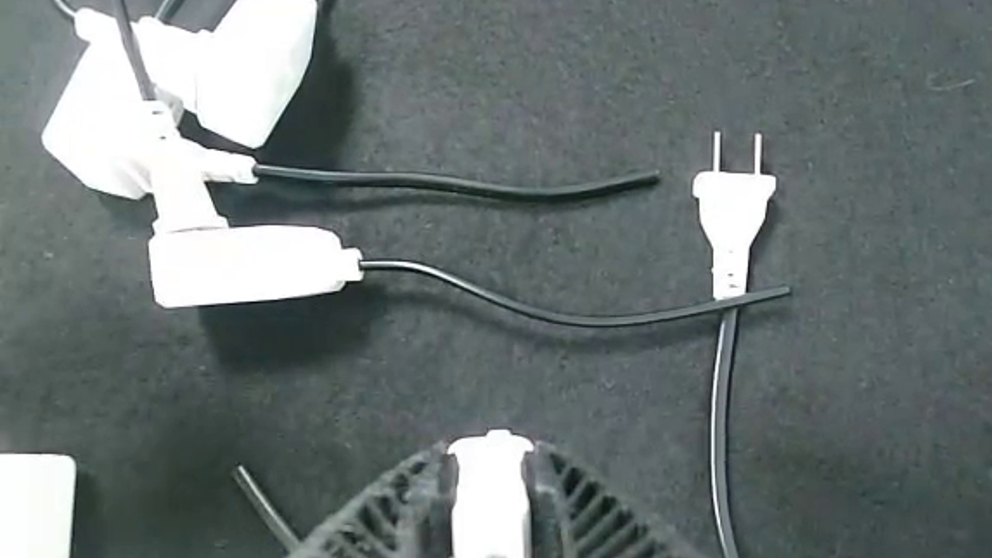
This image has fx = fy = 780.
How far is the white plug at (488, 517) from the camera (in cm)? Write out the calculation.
True span ~ 1.2 cm
Endpoints: (450, 519), (530, 516)
Span in pixels = sqrt((530 - 450)**2 + (519 - 516)**2) = 80 px
Depth = focal length * true span / span in pixels = 780 * 1.2 / 80 = 11.7 cm
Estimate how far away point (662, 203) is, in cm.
25.0
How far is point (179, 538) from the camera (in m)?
0.230
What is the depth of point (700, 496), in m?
0.225
